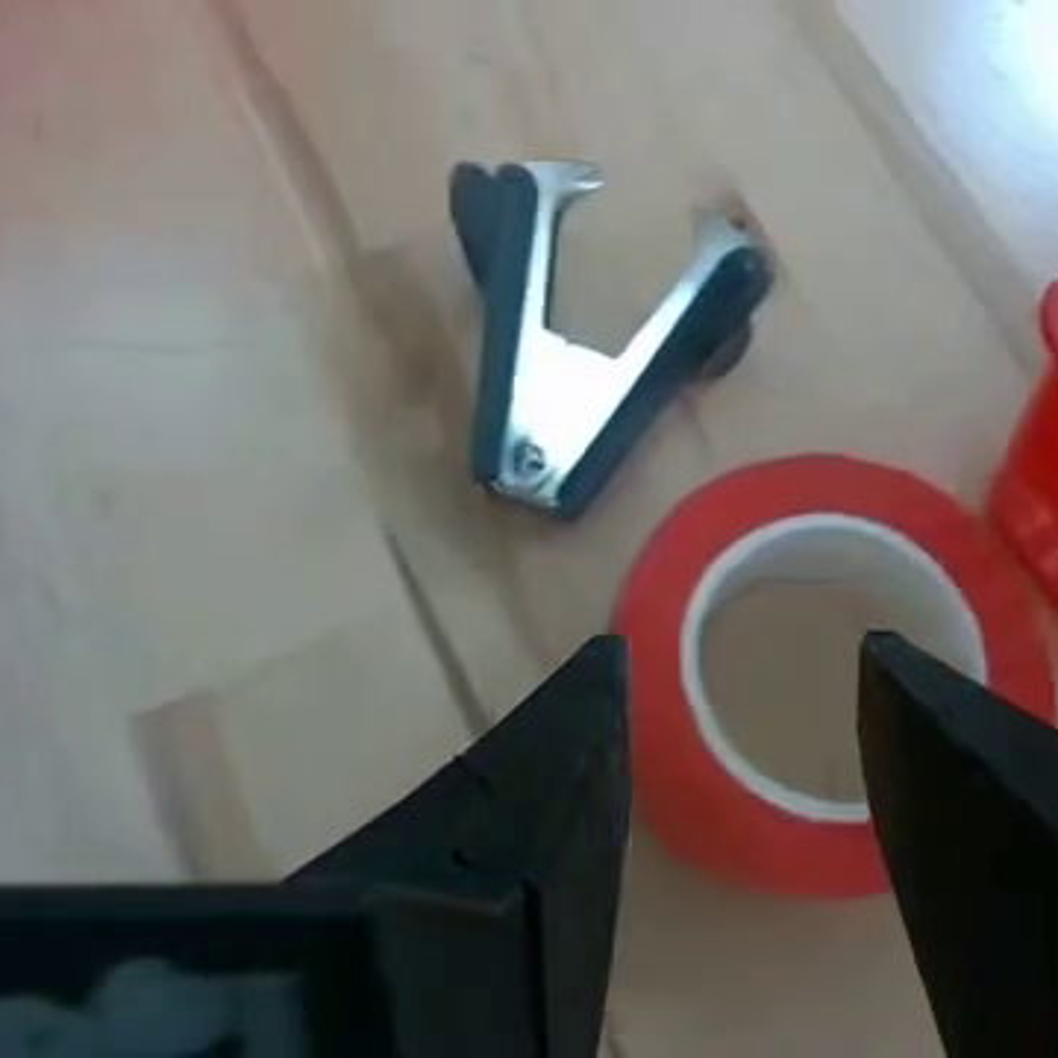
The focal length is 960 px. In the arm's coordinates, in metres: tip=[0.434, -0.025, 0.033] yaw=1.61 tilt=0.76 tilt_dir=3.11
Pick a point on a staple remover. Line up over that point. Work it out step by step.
Staple remover: at (577, 351)
Going straight down, the gripper lands at: (740, 720)
Error right in the picture ≈ -0.024 m
Error up in the picture ≈ 0.058 m
Picture right, in the arm's axes = (cos(yaw), sin(yaw)) = (cos(1.61), sin(1.61)) = (-0.039, 0.999)
Picture up, in the arm's axes = (-sin(yaw), cos(yaw)) = (-0.999, -0.039)
Move = error right * picture right + error up * picture up = -0.024 * (-0.039, 0.999) + 0.058 * (-0.999, -0.039) = (-0.057, -0.026) m
Target = tip + move = (0.434, -0.025) + (-0.057, -0.026) = (0.377, -0.051) m
Distance to move = sqrt((-0.057)^2 + (-0.026)^2) = 0.063 m
Lined up already (within 0.02 m)? 0.063 >= 0.02, so no
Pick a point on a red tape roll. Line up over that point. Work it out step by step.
Red tape roll: at (812, 662)
Going straight down, the gripper lands at: (740, 720)
Error right in the picture ≈ 0.016 m
Error up in the picture ≈ 0.013 m
Picture right, in the arm's axes = (cos(yaw), sin(yaw)) = (cos(1.61), sin(1.61)) = (-0.039, 0.999)
Picture up, in the arm's axes = (-sin(yaw), cos(yaw)) = (-0.999, -0.039)
Move = error right * picture right + error up * picture up = 0.016 * (-0.039, 0.999) + 0.013 * (-0.999, -0.039) = (-0.014, 0.015) m
Target = tip + move = (0.434, -0.025) + (-0.014, 0.015) = (0.420, -0.010) m
Distance to move = sqrt((-0.014)^2 + 0.015^2) = 0.021 m
Lined up already (within 0.02 m)? 0.021 >= 0.02, so no
